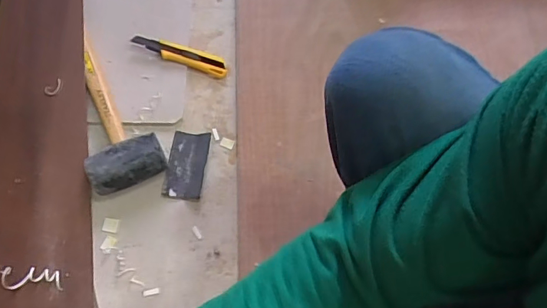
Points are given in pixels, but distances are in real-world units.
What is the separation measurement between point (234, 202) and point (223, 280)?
123mm

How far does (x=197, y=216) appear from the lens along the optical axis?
2.378ft

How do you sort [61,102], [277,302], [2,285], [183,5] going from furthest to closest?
1. [183,5]
2. [61,102]
3. [2,285]
4. [277,302]

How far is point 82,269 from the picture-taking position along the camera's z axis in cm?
68.9

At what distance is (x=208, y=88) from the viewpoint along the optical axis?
32.11 inches

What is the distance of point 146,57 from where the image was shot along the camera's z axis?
0.82m

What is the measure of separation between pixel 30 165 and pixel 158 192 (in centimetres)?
21.0

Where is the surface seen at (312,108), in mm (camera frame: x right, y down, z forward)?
(68, -79, 782)

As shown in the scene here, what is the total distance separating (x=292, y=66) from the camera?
817mm

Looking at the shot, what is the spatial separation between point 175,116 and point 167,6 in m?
0.26

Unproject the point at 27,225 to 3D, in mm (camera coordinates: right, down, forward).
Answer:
(-381, 110, 703)

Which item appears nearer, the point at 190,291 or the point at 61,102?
the point at 190,291

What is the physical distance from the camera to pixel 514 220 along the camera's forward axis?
0.872ft

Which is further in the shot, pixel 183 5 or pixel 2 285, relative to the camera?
pixel 183 5

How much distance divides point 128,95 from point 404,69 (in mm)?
576

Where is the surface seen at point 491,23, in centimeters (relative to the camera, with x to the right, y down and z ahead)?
(39.4, -23.6, 82.0)

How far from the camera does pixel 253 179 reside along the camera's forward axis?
733 millimetres

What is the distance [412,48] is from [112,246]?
0.55m

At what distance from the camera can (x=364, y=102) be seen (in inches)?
13.98

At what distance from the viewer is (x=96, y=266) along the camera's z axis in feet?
2.25

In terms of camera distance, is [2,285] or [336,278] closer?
[336,278]

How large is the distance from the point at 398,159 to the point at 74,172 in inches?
23.06

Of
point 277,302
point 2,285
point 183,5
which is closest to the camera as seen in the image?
point 277,302
